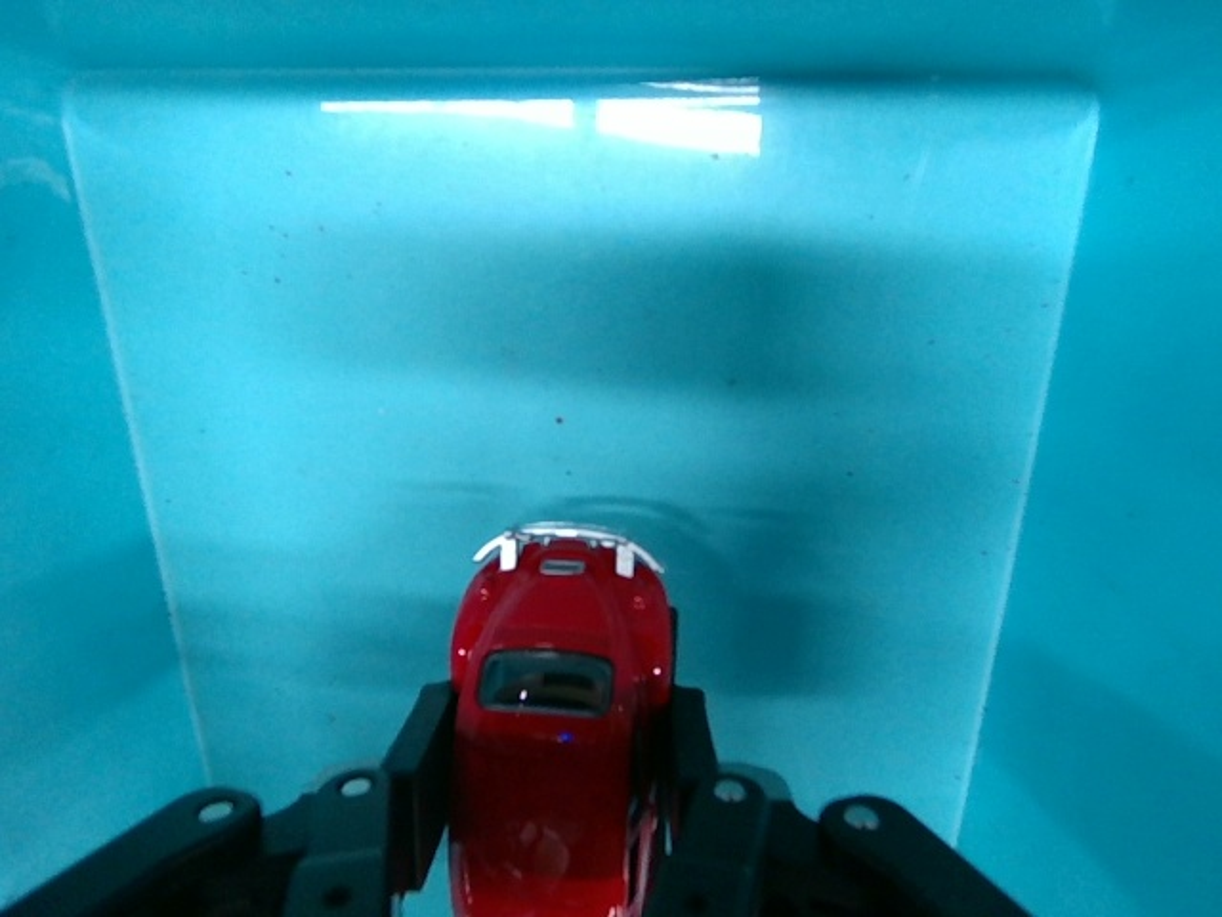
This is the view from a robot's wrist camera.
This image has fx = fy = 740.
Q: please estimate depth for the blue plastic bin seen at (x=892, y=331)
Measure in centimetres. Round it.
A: Along the camera's viewing axis, the blue plastic bin seen at (x=892, y=331) is 17 centimeters out.
